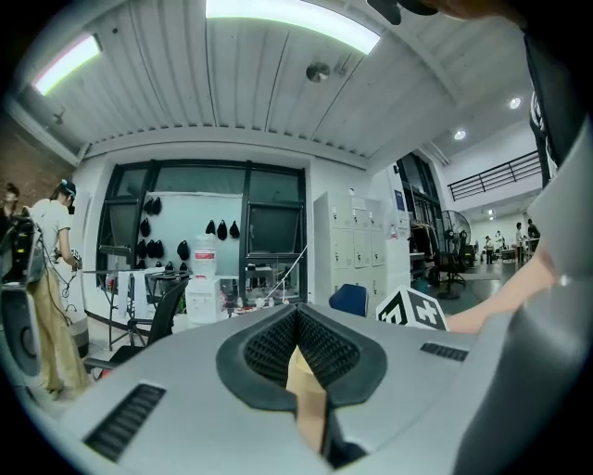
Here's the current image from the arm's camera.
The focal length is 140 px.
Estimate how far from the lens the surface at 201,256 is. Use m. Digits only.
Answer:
1.35
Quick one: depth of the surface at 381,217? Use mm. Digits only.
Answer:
2061
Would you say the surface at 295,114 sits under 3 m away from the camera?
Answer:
yes
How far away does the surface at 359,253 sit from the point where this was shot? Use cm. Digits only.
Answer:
184
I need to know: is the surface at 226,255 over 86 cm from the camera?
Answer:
yes
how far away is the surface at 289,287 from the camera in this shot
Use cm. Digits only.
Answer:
248
